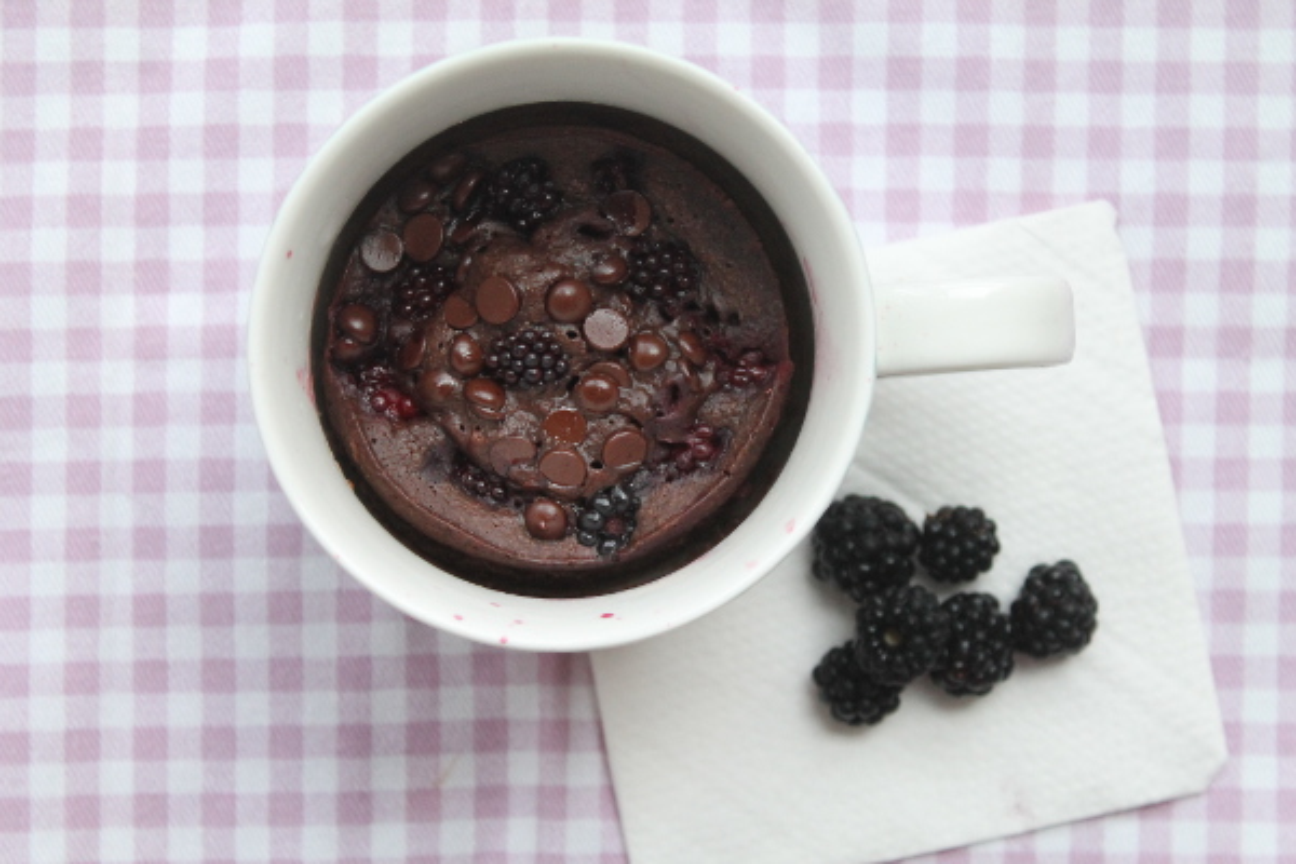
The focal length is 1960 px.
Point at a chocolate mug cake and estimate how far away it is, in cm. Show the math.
Pixel: (560, 351)
Endpoints: (327, 424), (798, 273)
Span in the image = sqrt((798 - 327)**2 + (424 - 273)**2) = 495 px
Real span ~ 8.5 cm
Distance = focal length * real span / span in the image = 1960 * 8.5 / 495 = 33.7 cm
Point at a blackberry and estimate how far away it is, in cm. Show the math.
Pixel: (865, 545)
Endpoints: (813, 545), (916, 545)
Span in the image = 916 - 813 = 103 px
Real span ~ 1.9 cm
Distance = focal length * real span / span in the image = 1960 * 1.9 / 103 = 36.2 cm
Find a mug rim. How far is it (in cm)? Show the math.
Pixel: (826, 450)
Endpoints: (251, 359), (873, 338)
Span in the image = sqrt((873 - 251)**2 + (359 - 338)**2) = 622 px
Real span ~ 9.5 cm
Distance = focal length * real span / span in the image = 1960 * 9.5 / 622 = 29.9 cm
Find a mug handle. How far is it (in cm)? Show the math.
Pixel: (973, 325)
Endpoints: (878, 331), (1074, 318)
Span in the image = sqrt((1074 - 878)**2 + (331 - 318)**2) = 196 px
Real span ~ 3.0 cm
Distance = focal length * real span / span in the image = 1960 * 3.0 / 196 = 30.0 cm
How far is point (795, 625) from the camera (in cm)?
38.0
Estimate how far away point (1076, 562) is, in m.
0.385
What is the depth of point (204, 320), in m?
0.374
